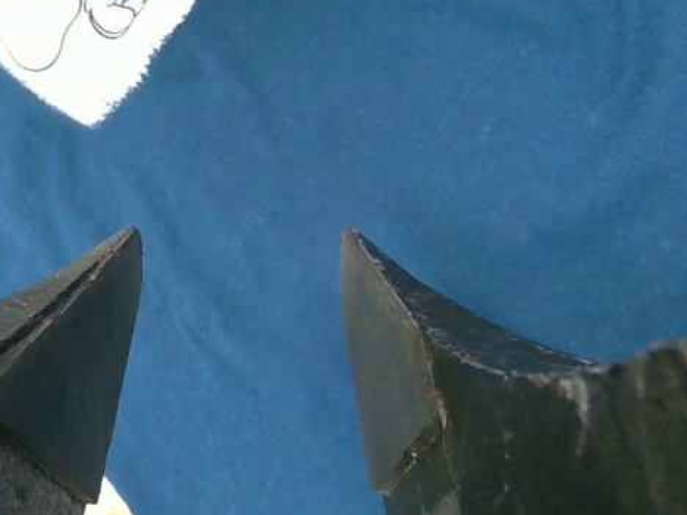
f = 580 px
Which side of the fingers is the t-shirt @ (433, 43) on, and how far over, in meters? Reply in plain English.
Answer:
The left-right offset of the t-shirt @ (433, 43) with respect to the end effector is 0.071 meters to the right.
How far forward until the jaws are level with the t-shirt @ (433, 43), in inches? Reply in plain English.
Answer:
For the fingertips to be even with the t-shirt @ (433, 43), the arm must advance 3.8 inches.
